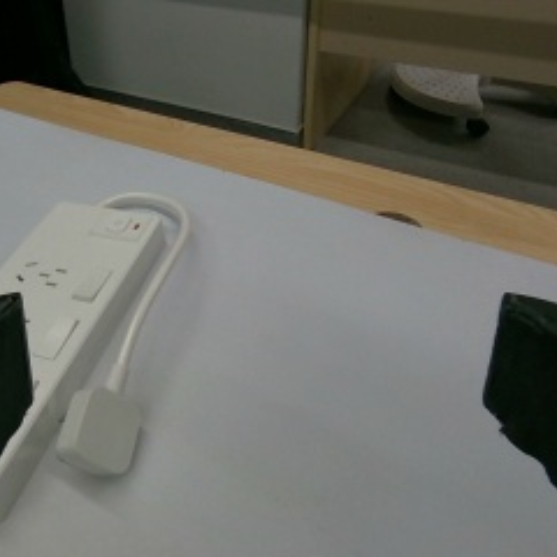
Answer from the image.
**Question:** What sign is the plug seen at (100, 430)'s horizontal offset from centre if leftward counts as positive, negative or positive?
**Answer:** positive

**Question:** Which half of a non-mirrored copy of this photo contains the plug seen at (100, 430), left or right?
**Answer:** left

